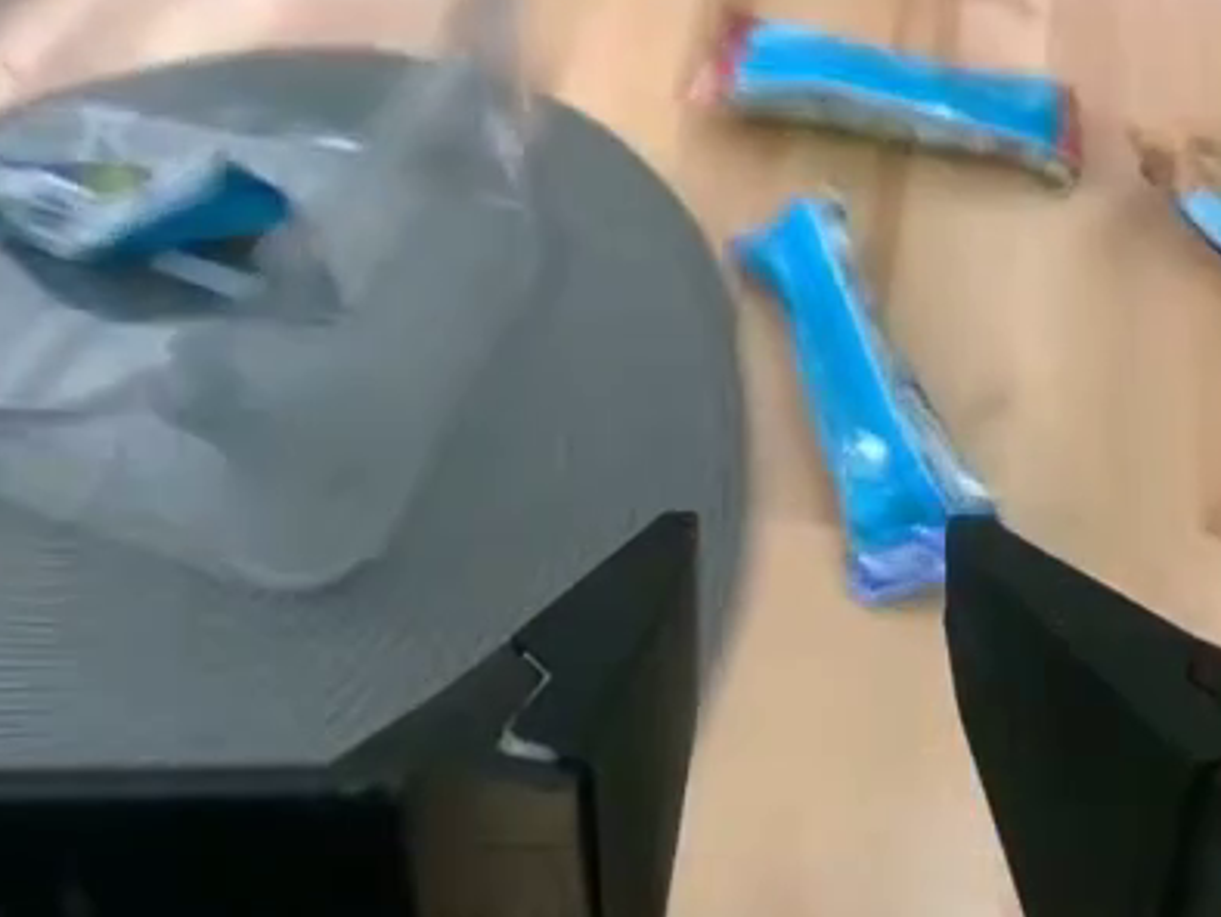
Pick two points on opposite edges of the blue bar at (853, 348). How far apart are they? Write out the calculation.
Physical size ~ 12.0 cm
Endpoints: (802, 200), (936, 590)
Size in the image = sqrt((936 - 802)**2 + (590 - 200)**2) = 412 px
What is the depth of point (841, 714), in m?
0.24
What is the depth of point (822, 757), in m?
0.23
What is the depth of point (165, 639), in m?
0.26
